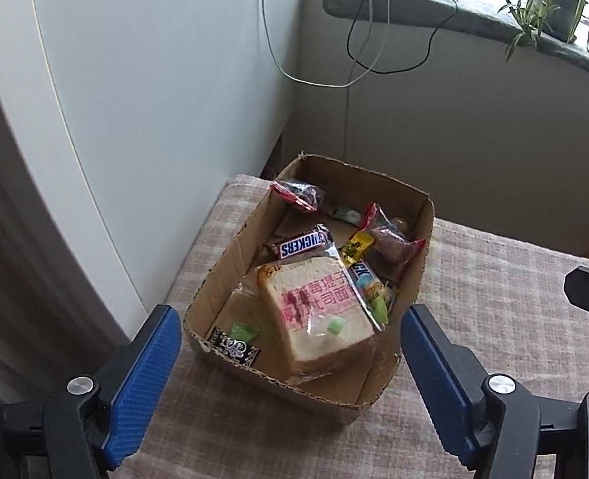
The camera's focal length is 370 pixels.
Camera-wise, the point at (x=325, y=305) or the point at (x=455, y=252), which is closer?
(A) the point at (x=455, y=252)
(B) the point at (x=325, y=305)
Answer:
B
Is it more than 200 centimetres from the camera to the point at (x=398, y=120)?
(A) No
(B) Yes
Answer:
A
Which lies at a shorter distance from the camera: the point at (x=325, y=26) or the point at (x=555, y=288)?
(A) the point at (x=325, y=26)
(B) the point at (x=555, y=288)
Answer:
B
More than 14 centimetres between the camera and the point at (x=367, y=368)?
(A) No
(B) Yes
Answer:
B
Using depth, how far is the point at (x=398, y=120) from the point at (x=117, y=253)?
(A) 162 centimetres
(B) 67 centimetres
(C) 104 centimetres
(D) 44 centimetres
Answer:
B
I want to know how far the point at (x=325, y=305) is from the point at (x=555, y=288).
(A) 55 centimetres
(B) 33 centimetres
Answer:
B
